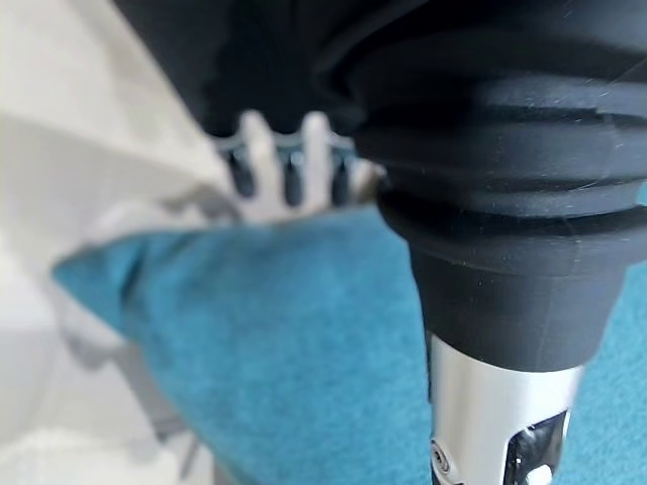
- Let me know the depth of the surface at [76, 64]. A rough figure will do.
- Roughly 15 cm.
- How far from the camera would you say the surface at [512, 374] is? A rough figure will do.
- Roughly 7 cm.
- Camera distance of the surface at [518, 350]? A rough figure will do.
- Roughly 7 cm.
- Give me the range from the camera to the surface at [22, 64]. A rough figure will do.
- Roughly 13 cm.
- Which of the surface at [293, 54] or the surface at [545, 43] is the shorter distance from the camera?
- The surface at [545, 43].
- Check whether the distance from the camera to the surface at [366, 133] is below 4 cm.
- No.
